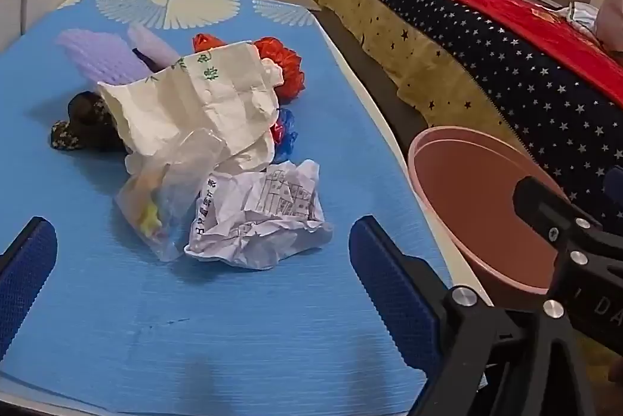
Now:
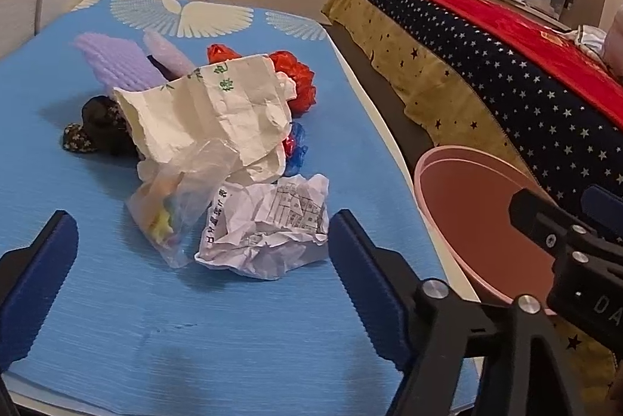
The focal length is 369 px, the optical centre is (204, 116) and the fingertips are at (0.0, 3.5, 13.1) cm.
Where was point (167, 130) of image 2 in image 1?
[153, 122]
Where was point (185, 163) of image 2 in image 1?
[169, 155]
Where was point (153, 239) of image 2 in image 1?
[142, 233]
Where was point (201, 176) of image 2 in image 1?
[187, 167]
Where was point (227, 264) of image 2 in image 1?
[217, 255]
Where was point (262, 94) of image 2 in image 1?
[248, 81]
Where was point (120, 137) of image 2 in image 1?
[107, 132]
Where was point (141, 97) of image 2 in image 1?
[126, 90]
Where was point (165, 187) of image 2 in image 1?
[151, 180]
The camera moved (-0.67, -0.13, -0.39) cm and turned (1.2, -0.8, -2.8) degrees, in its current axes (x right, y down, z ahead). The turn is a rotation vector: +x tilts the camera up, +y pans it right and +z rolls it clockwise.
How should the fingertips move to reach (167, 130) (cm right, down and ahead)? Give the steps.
In image 1: (153, 122)
Lens distortion: small
Without the rotation = (153, 122) rotated by (-1.2, 0.8, 2.8) degrees = (158, 127)
Disparity in x = 158 - 167 = -9 px, too small to triangulate
Estimated depth: about 27.8 cm
Right of the camera = (x - centre x) * depth / focal length = (167 - 204) * 27.8 / 369 = -2.8 cm
Down from the camera = (y - centre y) * depth / focal length = (130 - 116) * 27.8 / 369 = 1.1 cm
Offset = (right, down, depth) - fingertips = (-2.8, 1.1, 27.8) - (0.0, 3.5, 13.1) = (-2.8, -2.4, 14.7) cm
Would closing now pinch that exact spot? no
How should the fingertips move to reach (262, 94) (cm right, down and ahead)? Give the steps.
In image 1: (248, 81)
Lens distortion: small
Without the rotation = (248, 81) rotated by (-1.2, 0.8, 2.8) degrees = (255, 91)
Disparity in x = 255 - 262 = -7 px, too small to triangulate
Estimated depth: about 28.5 cm
Right of the camera = (x - centre x) * depth / focal length = (262 - 204) * 28.5 / 369 = 4.5 cm
Down from the camera = (y - centre y) * depth / focal length = (94 - 116) * 28.5 / 369 = -1.7 cm
Offset = (right, down, depth) - fingertips = (4.5, -1.7, 28.5) - (0.0, 3.5, 13.1) = (4.5, -5.2, 15.4) cm
Would closing now pinch that exact spot? no
